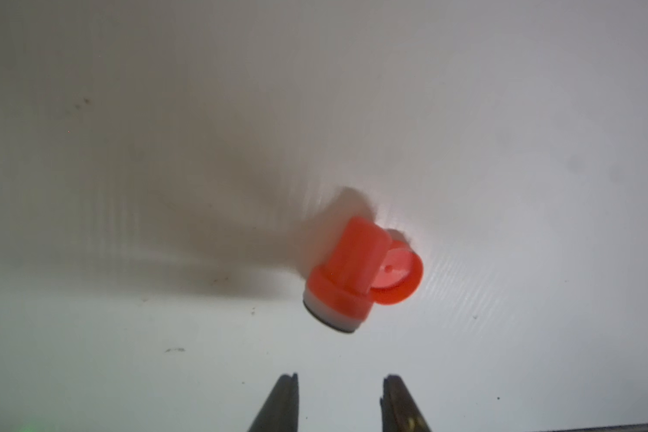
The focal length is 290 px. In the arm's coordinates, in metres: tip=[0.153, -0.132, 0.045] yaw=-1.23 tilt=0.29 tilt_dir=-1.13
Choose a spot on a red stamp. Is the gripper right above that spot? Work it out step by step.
Red stamp: pixel (342, 273)
Spot straight below the gripper: (315, 309)
Error right in the image: about 0.008 m
Error up in the image: about 0.028 m
Image right, in the arm's axes = (cos(yaw), sin(yaw)) = (cos(-1.23), sin(-1.23)) = (0.334, -0.942)
Image up, in the arm's axes = (-sin(yaw), cos(yaw)) = (0.942, 0.334)
Move = error right * image right + error up * image up = 0.008 * (0.334, -0.942) + 0.028 * (0.942, 0.334) = (0.029, 0.002) m
Goal = tip + move = (0.153, -0.132) + (0.029, 0.002) = (0.182, -0.130) m
Length of the move = sqrt(0.029^2 + 0.002^2) = 0.029 m
Lined up (within 0.02 m)? 0.029 >= 0.02, so no
